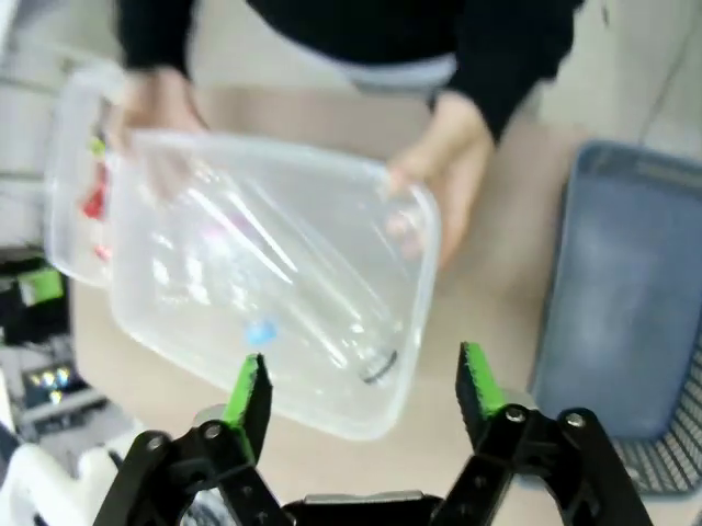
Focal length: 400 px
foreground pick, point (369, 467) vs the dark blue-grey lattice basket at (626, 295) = the dark blue-grey lattice basket at (626, 295)
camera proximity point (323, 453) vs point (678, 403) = point (678, 403)
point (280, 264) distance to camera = 16.5 in
